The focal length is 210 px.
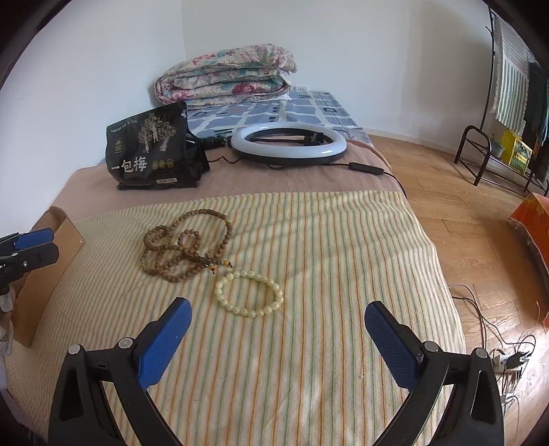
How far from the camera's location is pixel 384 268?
0.687ft

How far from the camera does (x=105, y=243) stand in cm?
25.9

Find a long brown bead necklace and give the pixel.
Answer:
[192, 254]

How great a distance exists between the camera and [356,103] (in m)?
1.232

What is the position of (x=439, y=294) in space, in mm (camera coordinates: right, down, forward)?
(191, 66, 187)

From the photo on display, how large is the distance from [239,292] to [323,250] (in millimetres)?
101

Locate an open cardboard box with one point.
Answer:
[51, 287]

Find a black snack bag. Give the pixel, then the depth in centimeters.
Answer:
(151, 151), 31.4 centimeters

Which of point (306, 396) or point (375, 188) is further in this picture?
point (375, 188)

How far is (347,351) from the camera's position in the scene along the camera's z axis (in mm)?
159

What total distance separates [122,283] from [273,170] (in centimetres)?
30.2

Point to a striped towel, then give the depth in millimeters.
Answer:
(326, 257), 224 millimeters

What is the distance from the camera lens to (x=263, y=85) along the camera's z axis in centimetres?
84.3

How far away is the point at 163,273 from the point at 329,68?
1555mm

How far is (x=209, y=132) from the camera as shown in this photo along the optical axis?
0.599 metres

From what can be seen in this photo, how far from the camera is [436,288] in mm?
193

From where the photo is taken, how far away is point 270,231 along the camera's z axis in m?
0.251

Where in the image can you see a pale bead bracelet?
[220, 293]

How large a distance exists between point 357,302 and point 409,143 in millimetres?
1728

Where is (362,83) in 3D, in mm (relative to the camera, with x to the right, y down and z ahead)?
(611, -1096, 1108)

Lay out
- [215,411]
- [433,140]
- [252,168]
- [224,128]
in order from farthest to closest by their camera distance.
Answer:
[433,140], [224,128], [252,168], [215,411]

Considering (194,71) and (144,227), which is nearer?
(144,227)

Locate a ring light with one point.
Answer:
(288, 142)
